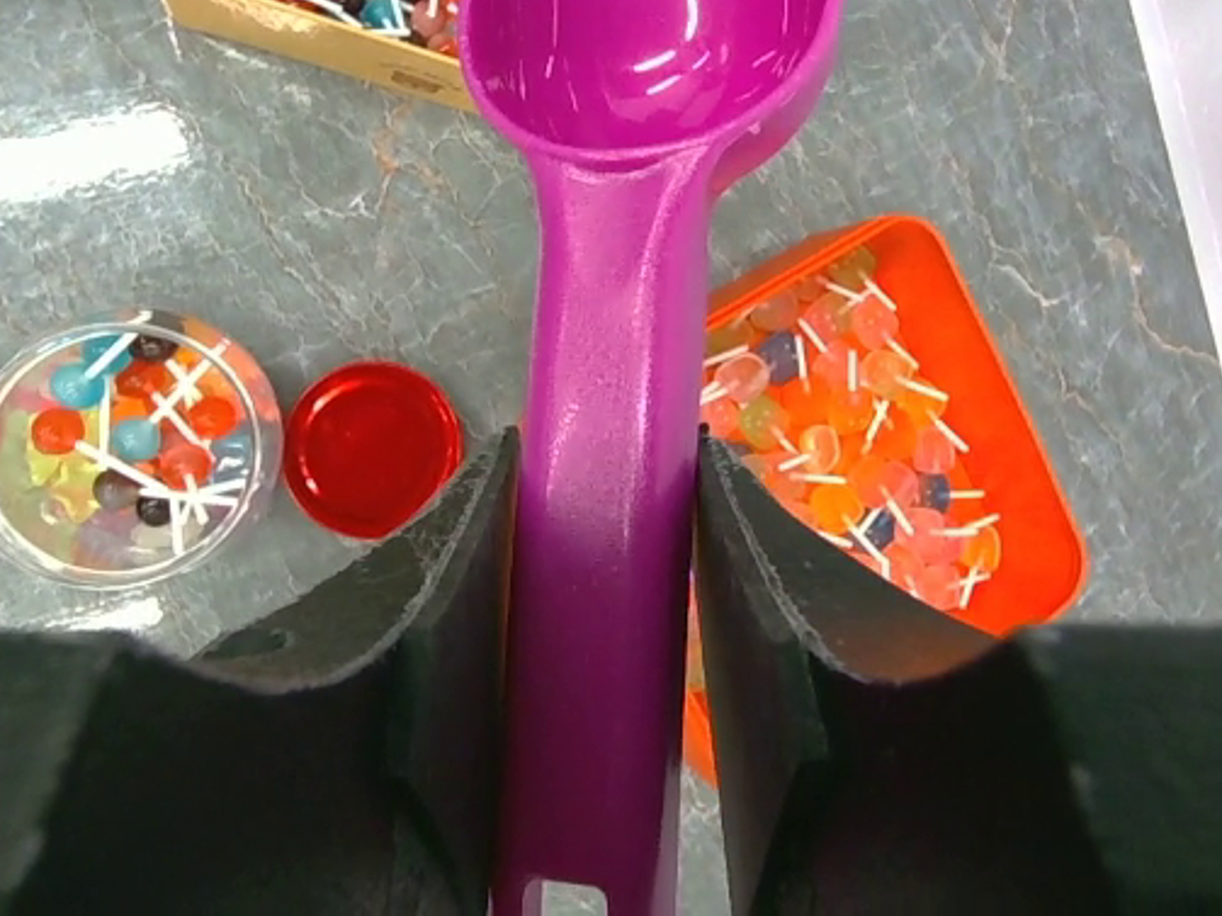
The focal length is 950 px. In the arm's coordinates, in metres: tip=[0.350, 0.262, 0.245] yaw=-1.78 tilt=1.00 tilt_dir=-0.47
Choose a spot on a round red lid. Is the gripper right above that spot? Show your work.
Round red lid: pixel (372, 440)
Where the gripper would land: (608, 467)
Error right in the image ≈ -0.008 m
Error up in the image ≈ 0.000 m
Image right, in the arm's axes = (cos(yaw), sin(yaw)) = (cos(-1.78), sin(-1.78)) = (-0.208, -0.978)
Image up, in the arm's axes = (-sin(yaw), cos(yaw)) = (0.978, -0.208)
Move = error right · image right + error up · image up = -0.008 · (-0.208, -0.978) + 0.000 · (0.978, -0.208) = (0.002, 0.008) m
New position = tip + move = (0.350, 0.262) + (0.002, 0.008) = (0.352, 0.270) m
Length of the move = √(0.002² + 0.008²) = 0.008 m
Lined up (within 0.02 m)? 0.008 < 0.02, so yes
